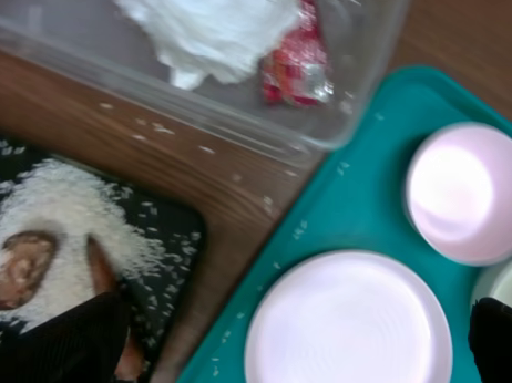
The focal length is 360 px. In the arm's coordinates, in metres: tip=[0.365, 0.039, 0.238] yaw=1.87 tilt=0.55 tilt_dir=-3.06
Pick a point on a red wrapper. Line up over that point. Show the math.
Red wrapper: at (295, 65)
Spot straight below the gripper: (265, 240)
Offset right in the picture ≈ 0.024 m
Offset up in the picture ≈ 0.159 m
Picture right, in the arm's axes = (cos(yaw), sin(yaw)) = (cos(1.87), sin(1.87)) = (-0.295, 0.956)
Picture up, in the arm's axes = (-sin(yaw), cos(yaw)) = (-0.956, -0.295)
Move = offset right × picture right + offset up × picture up = 0.024 × (-0.295, 0.956) + 0.159 × (-0.956, -0.295) = (-0.159, -0.024) m
Goal = tip + move = (0.365, 0.039) + (-0.159, -0.024) = (0.206, 0.015) m
Distance to move = √((-0.159)² + (-0.024)²) = 0.161 m
Lined up to begin with (within 0.02 m)? 0.161 ≥ 0.02, so no
